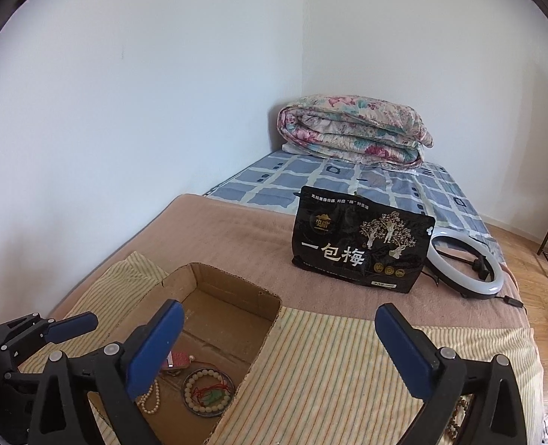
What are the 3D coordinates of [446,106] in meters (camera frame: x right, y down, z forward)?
(1.094, -0.760, 1.026)

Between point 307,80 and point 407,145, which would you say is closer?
point 407,145

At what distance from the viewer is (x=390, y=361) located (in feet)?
0.822

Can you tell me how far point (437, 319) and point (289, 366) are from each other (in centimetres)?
26.9

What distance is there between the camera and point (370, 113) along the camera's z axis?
2.871ft

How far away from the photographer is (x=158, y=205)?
1.885 ft

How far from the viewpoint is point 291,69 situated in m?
1.139

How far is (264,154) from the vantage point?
111.9cm

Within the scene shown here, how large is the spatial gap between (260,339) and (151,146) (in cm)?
50.6

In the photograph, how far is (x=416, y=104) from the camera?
1.117 m

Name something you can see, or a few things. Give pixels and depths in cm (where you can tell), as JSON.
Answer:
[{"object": "bed", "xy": [238, 236], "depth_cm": 51.0}, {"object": "wood floor", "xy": [520, 243]}, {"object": "folded flowery quilt", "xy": [354, 133], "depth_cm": 97.2}]

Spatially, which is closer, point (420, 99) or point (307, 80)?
point (420, 99)

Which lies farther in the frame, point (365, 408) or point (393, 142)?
point (393, 142)

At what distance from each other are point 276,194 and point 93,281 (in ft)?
1.830

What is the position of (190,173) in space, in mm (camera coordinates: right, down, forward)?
(-257, -152, 666)

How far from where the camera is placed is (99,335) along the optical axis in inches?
10.33

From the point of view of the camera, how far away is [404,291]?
357 millimetres

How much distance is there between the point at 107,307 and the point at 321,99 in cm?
109.3
